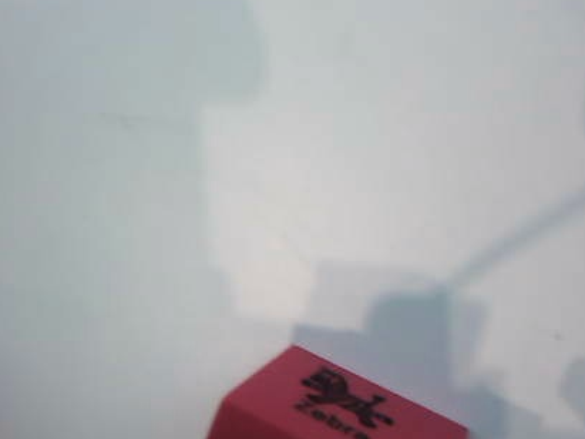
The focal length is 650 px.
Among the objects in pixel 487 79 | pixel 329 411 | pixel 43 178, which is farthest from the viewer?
pixel 43 178

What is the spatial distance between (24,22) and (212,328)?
0.108m

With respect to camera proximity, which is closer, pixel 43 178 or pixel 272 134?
pixel 272 134

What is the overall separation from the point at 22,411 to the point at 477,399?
14.0 cm

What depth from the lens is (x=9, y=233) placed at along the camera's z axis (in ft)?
0.660

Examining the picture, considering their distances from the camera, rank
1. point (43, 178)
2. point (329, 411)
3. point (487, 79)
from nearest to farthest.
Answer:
point (329, 411), point (487, 79), point (43, 178)

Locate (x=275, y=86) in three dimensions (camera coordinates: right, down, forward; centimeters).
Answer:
(-0.5, -3.6, 17.6)

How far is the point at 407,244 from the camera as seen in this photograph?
16.8 centimetres

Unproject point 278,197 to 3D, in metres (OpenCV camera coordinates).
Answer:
(-0.004, -0.006, 0.177)

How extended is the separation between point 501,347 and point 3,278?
0.150 metres

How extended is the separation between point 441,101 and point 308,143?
0.035 metres

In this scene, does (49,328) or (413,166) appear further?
(49,328)

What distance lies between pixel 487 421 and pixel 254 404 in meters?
0.068

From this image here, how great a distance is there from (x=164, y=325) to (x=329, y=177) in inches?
2.57

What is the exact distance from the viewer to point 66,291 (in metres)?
0.196

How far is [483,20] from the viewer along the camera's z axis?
0.162m

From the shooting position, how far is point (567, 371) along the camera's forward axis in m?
0.159

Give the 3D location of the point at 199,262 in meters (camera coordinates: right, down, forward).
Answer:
(-0.027, 0.012, 0.184)

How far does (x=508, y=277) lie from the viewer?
0.162m

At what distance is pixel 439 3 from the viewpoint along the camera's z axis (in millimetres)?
164

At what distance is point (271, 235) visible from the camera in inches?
7.01

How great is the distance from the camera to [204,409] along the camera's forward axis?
18.5 centimetres

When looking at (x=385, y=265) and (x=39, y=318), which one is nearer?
(x=385, y=265)
